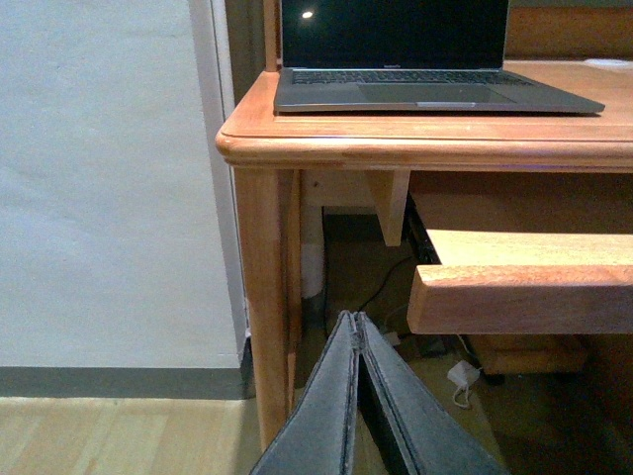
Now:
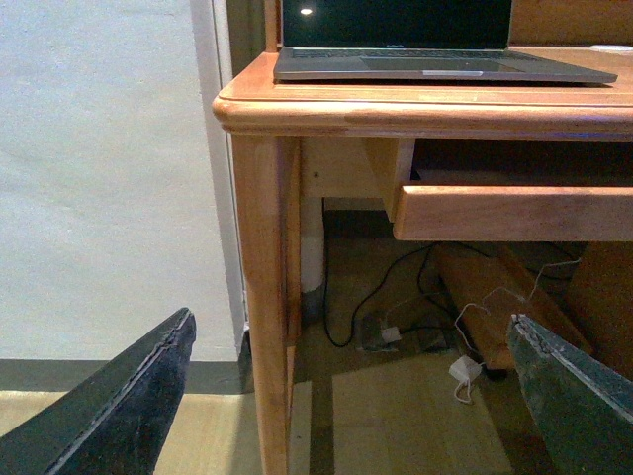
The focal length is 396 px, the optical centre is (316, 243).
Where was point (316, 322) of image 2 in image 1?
[317, 327]
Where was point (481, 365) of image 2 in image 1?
[479, 370]
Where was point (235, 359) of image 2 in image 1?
[237, 366]
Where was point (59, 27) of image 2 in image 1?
[65, 48]
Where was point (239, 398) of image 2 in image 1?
[241, 403]
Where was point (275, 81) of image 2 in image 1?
[275, 113]
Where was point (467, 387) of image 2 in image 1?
[465, 392]
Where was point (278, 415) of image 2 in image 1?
[279, 425]
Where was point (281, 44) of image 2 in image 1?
[281, 60]
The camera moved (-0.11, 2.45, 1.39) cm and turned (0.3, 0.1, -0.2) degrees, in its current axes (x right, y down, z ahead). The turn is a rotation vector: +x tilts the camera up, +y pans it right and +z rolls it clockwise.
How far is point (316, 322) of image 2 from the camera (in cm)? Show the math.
In image 1: (317, 327)
Lens distortion: small
With the camera's turn undone = (317, 327) rotated by (-0.3, -0.1, 0.2) degrees = (316, 329)
Shift in y = 329 - 322 = 7 px, too small to triangulate
Depth by eye ≈ 112.7 cm
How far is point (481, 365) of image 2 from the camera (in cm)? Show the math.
In image 1: (479, 370)
Lens distortion: small
With the camera's turn undone = (479, 370) rotated by (-0.3, -0.1, 0.2) degrees = (478, 373)
Shift in y = 373 - 365 = 8 px, too small to triangulate
Depth by eye ≈ 102.9 cm
